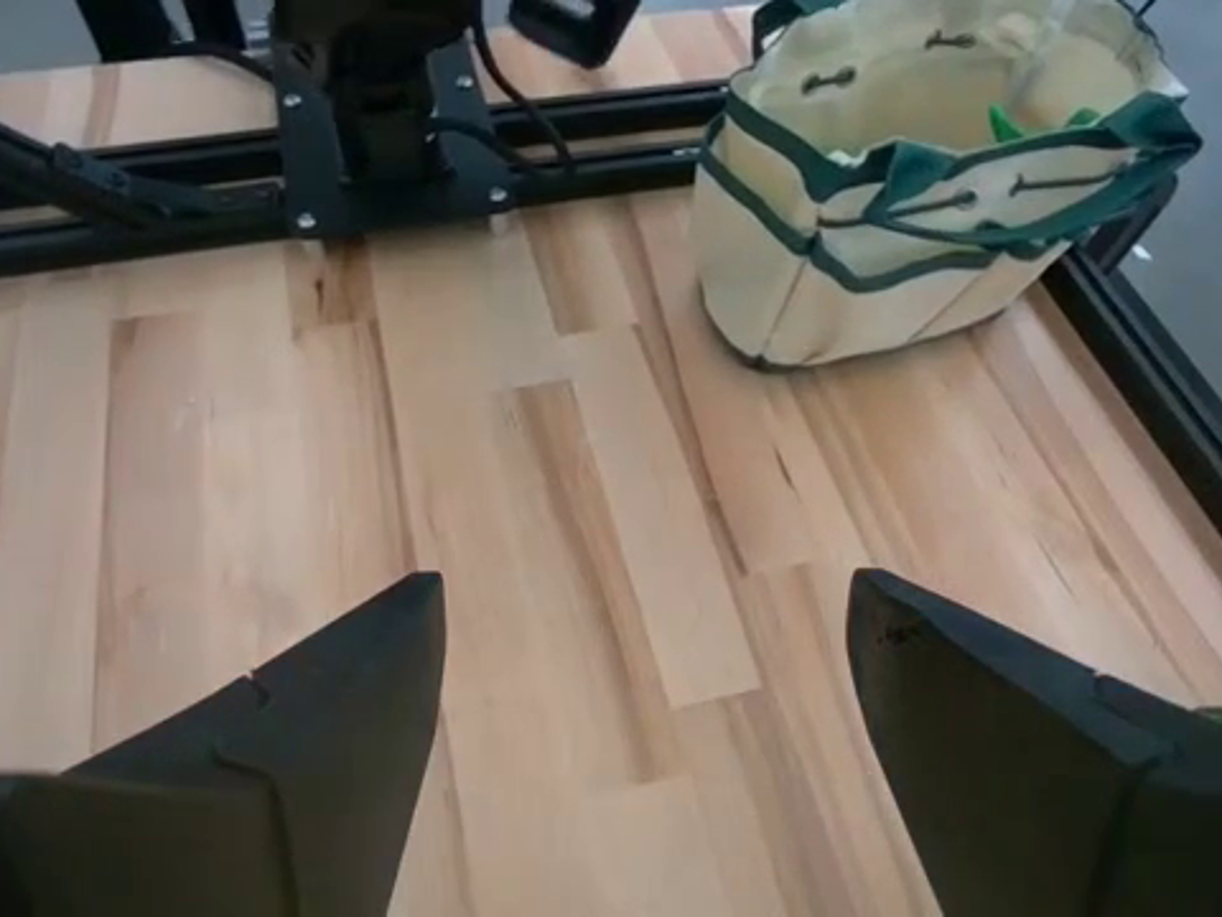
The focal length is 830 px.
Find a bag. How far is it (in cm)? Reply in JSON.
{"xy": [843, 189], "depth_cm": 32.2}
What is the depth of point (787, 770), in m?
0.337
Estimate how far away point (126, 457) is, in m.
0.395
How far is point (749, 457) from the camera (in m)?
0.415
